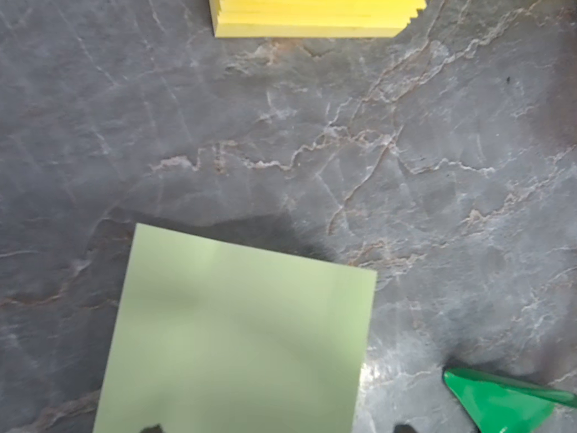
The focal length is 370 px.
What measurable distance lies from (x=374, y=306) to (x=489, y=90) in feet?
0.356

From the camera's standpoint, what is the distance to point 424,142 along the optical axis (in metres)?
0.165

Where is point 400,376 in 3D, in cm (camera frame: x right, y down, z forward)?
(4.6, 6.3, 15.5)

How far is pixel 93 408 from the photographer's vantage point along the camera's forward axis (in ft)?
0.367

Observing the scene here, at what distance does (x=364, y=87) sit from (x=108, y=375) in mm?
136

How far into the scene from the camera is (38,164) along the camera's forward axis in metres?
0.110

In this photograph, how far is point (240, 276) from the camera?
119mm

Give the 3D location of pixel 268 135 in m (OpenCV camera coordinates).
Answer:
(-0.008, -0.027, 0.138)

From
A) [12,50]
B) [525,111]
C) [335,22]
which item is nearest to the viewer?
[12,50]

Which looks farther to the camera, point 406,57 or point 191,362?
point 406,57

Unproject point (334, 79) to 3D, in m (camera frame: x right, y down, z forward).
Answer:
(0.017, -0.050, 0.150)

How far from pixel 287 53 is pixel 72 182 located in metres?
0.086

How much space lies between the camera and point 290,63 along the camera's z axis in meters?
0.143

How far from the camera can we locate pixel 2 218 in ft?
0.346

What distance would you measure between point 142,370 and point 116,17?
0.105 meters

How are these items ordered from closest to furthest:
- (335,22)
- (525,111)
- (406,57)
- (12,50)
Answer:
(12,50), (335,22), (406,57), (525,111)

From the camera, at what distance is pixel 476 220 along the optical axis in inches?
6.87

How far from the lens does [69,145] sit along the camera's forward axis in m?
0.113

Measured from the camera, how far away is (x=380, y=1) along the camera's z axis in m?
0.137

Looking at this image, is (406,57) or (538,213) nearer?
(406,57)

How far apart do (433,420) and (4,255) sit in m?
0.172

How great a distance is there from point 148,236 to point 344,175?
3.02 inches

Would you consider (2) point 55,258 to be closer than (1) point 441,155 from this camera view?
Yes
